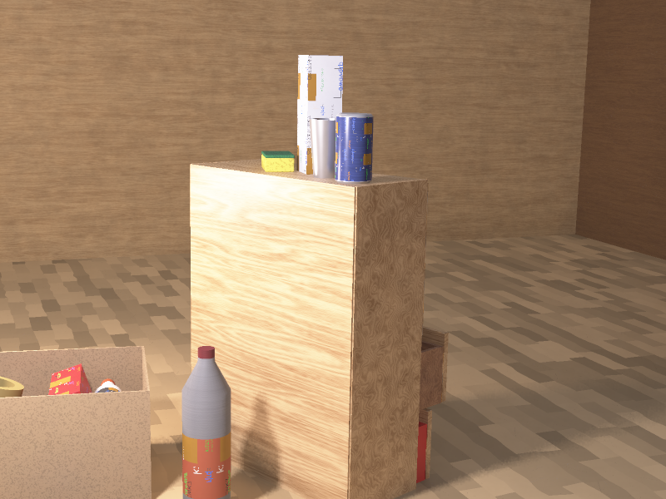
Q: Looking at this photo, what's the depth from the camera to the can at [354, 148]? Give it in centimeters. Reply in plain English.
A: 176 cm or so.
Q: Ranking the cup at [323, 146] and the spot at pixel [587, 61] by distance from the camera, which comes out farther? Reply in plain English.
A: The spot at pixel [587, 61] is further away.
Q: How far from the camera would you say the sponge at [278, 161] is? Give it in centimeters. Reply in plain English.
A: The sponge at [278, 161] sits about 194 cm away.
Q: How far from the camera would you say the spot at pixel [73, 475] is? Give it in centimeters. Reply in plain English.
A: It's about 185 cm away.
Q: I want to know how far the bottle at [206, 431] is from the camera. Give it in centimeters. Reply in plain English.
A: Around 179 cm.
